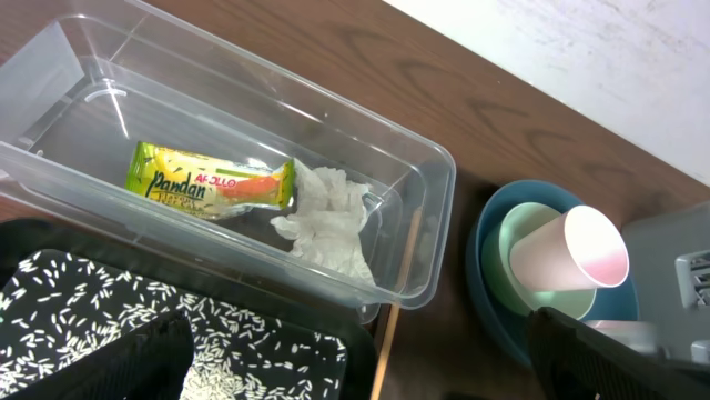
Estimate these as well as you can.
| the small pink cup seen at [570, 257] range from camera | 12.6 inches |
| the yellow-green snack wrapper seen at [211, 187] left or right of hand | Left |
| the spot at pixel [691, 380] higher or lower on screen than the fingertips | Lower |
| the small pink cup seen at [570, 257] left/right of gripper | Right |
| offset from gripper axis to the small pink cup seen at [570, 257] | 7.5 inches right; 4.5 inches down |
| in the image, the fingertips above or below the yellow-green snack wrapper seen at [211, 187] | Below |
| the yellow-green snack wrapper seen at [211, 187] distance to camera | 12.0 inches |
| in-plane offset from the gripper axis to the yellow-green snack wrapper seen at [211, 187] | 4.9 inches left; 2.0 inches down |
